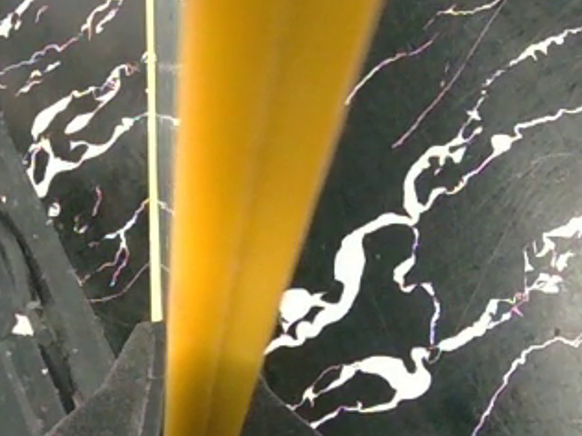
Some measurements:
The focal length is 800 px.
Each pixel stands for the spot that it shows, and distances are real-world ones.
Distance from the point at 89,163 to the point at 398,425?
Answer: 7.1in
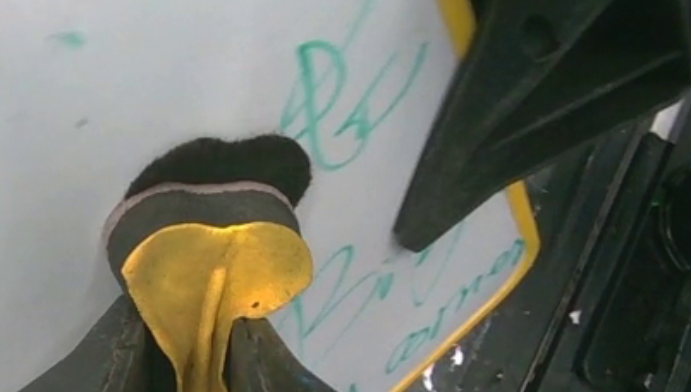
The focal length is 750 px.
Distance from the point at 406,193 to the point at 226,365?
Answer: 3.5in
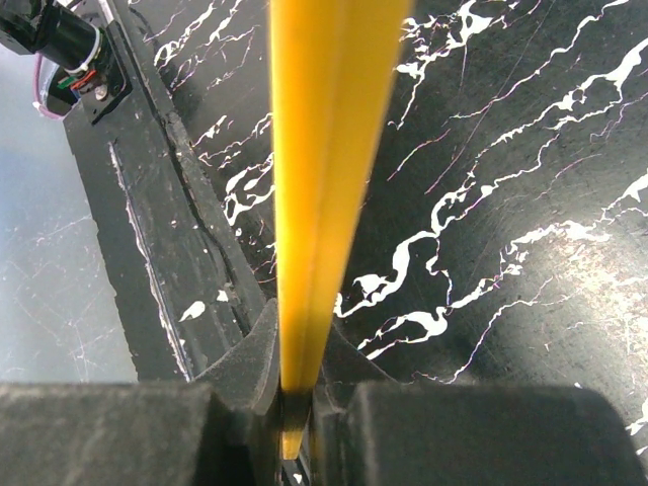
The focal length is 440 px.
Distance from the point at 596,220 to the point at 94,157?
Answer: 19.2in
